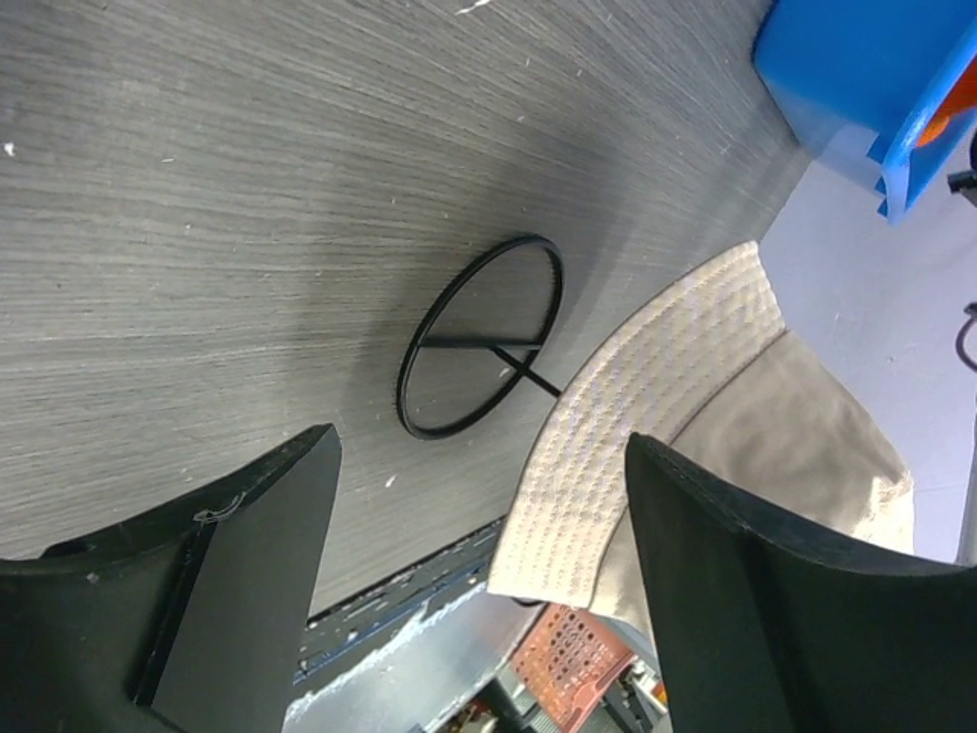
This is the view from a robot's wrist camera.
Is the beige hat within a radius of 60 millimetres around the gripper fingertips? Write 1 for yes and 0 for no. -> 0
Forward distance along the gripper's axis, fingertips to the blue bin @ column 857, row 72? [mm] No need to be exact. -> 296
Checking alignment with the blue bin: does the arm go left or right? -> right
